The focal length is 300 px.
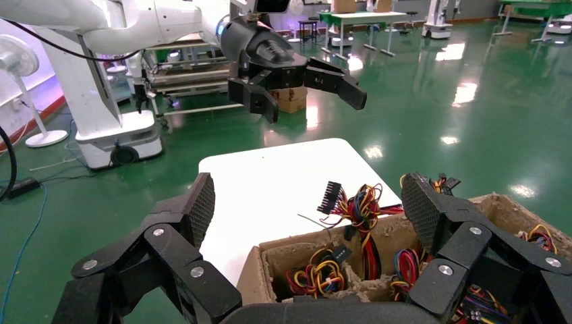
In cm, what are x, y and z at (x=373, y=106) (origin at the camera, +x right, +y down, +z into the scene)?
(88.6, -60.3, 305.2)

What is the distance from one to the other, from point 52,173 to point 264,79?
2515 millimetres

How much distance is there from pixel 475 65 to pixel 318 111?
280.7 cm

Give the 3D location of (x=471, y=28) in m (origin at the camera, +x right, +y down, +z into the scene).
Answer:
(4.124, -3.071, 6.559)

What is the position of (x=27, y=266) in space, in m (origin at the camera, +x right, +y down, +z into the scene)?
(-1.305, 0.510, 1.460)

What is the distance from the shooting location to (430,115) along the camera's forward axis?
111.86 inches

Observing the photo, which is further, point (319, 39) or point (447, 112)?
point (319, 39)

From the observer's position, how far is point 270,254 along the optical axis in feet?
1.305

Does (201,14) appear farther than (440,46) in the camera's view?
No

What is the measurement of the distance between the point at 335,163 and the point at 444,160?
150.3 cm

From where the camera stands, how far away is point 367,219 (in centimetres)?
38.6

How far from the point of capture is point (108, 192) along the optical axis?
77.08 inches

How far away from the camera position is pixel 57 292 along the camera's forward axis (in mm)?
1335

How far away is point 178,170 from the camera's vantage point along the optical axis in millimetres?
2157

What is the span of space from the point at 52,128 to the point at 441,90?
4.117 m

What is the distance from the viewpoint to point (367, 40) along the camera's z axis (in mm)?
5783

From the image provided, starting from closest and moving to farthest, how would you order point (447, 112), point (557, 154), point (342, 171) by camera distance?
1. point (342, 171)
2. point (557, 154)
3. point (447, 112)

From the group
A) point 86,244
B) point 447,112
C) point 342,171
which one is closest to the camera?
point 342,171

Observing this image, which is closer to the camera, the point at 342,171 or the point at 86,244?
the point at 342,171

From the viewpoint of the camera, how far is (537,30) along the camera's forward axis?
19.971 ft

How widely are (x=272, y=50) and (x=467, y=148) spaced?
241.3 cm

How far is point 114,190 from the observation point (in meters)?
1.975

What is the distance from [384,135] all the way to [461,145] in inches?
23.47
